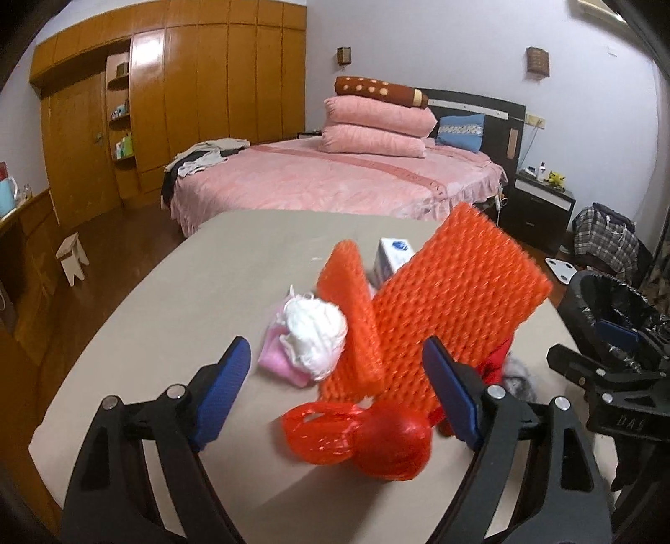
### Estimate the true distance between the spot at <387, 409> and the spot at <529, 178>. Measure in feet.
approx. 6.4 feet

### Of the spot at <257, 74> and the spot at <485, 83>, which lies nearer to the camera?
the spot at <485, 83>

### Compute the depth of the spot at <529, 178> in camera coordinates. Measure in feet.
approx. 4.4 feet

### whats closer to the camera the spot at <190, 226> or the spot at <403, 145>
the spot at <190, 226>

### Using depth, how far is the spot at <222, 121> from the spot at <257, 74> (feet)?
approx. 2.5 feet

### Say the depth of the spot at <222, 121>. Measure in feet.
approx. 8.0 feet

